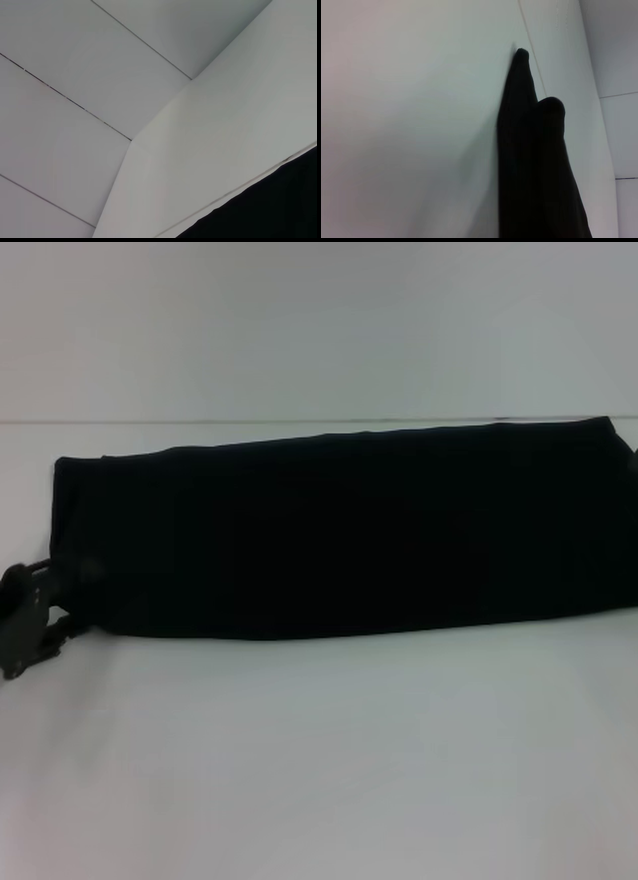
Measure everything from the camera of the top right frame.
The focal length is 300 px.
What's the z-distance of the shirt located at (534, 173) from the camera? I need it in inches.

About 9.9 in from the camera.

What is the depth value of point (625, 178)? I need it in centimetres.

Depth: 120.1 cm.

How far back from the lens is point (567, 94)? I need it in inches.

That's 20.3 in.

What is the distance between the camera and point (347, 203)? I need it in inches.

4.3 in.

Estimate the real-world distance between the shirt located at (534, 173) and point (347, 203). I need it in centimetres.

Roughly 17.0 cm.

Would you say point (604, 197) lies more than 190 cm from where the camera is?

Nope.

